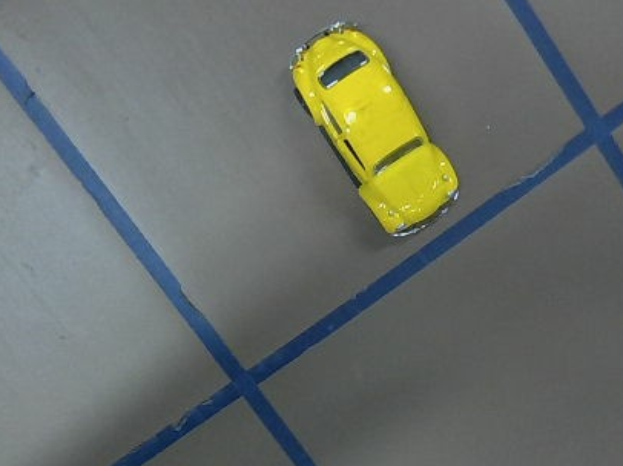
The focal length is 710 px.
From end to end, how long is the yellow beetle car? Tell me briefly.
Somewhere around 11.4 centimeters.
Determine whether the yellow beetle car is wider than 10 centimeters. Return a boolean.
False
